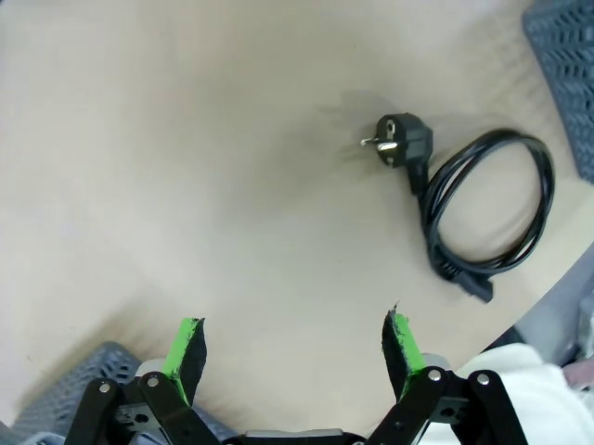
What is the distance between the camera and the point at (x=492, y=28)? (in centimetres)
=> 22.1
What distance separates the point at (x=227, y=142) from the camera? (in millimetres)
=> 228
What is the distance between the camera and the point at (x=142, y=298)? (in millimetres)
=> 258
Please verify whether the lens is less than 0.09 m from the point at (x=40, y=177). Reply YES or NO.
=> NO
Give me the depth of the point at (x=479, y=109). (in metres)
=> 0.243
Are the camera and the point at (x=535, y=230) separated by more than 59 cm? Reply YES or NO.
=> NO
